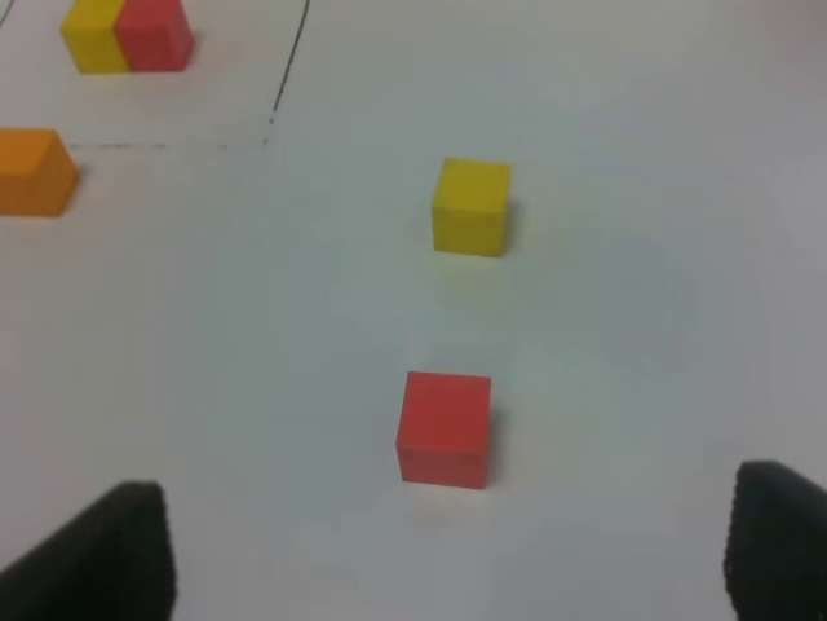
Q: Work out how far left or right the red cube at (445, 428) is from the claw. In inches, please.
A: 0.5 inches right
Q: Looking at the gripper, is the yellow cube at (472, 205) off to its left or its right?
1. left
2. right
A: 2
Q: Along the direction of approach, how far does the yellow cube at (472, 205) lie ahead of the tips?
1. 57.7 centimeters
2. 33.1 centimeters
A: 2
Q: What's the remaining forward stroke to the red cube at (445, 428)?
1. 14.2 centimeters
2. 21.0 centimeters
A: 2
